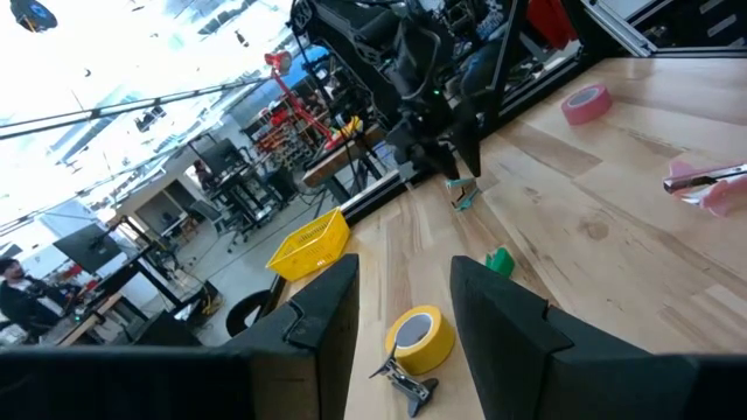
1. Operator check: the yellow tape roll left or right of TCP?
Right
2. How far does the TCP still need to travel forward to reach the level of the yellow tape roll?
About 19.5 centimeters
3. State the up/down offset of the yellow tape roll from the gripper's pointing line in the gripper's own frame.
16.5 centimeters down
